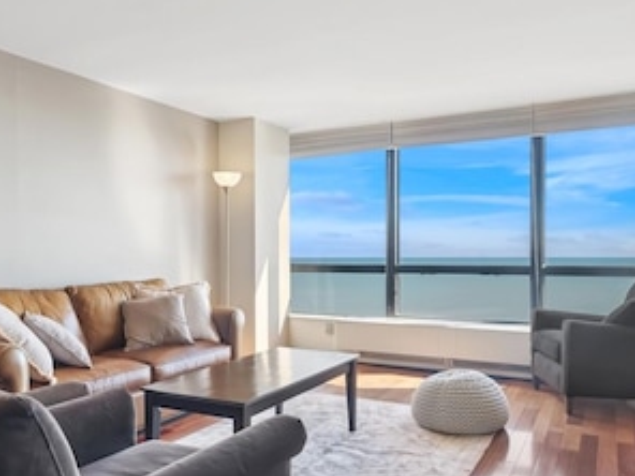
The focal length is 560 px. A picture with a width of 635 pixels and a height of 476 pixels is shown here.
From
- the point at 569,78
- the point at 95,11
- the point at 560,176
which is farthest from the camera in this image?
the point at 560,176

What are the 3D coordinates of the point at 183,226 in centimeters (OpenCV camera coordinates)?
(-120, -10, 504)

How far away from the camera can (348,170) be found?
243 inches

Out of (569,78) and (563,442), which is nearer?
(563,442)

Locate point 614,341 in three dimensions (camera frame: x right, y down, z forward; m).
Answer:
(1.91, 0.67, 3.56)

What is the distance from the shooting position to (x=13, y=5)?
294 centimetres

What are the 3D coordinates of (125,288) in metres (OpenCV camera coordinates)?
(-1.40, 0.38, 4.09)

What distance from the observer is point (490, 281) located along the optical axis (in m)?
5.20

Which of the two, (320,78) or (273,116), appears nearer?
(320,78)

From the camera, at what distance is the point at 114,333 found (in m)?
3.83

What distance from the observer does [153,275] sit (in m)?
4.71

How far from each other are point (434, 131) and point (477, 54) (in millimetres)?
1566

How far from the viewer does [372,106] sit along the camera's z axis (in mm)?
4903

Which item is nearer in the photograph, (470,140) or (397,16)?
(397,16)

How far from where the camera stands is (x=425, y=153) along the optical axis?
5.58 metres

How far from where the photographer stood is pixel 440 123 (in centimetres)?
520

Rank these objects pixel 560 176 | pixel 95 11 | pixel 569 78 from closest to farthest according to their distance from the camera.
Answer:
1. pixel 95 11
2. pixel 569 78
3. pixel 560 176

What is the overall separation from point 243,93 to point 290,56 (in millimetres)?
920

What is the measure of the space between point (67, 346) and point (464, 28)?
2877 mm

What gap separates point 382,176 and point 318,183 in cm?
90

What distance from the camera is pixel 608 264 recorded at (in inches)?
183

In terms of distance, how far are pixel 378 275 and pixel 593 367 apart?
2.43 meters

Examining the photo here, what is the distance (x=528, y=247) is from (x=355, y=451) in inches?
111
